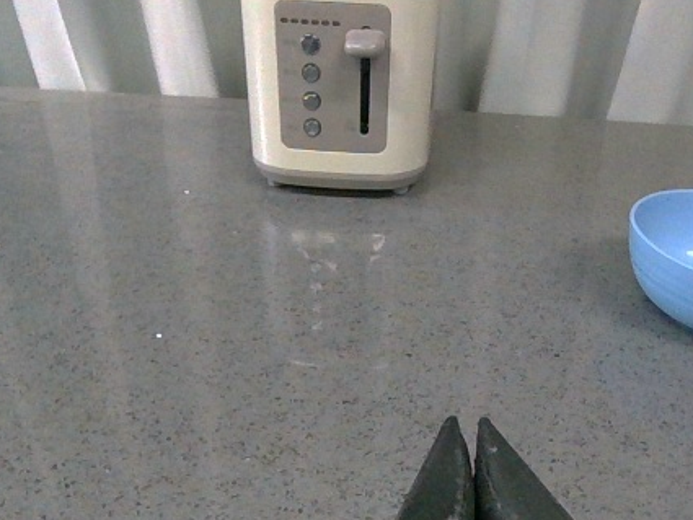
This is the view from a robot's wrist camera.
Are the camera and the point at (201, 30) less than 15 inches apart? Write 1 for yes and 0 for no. 0
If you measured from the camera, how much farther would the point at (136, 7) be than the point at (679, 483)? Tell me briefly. Something like 20.4 inches.
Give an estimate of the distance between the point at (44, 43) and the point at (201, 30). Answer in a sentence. My estimate is 7.5 inches.
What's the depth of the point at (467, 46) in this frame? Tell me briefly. Approximately 30.6 inches.
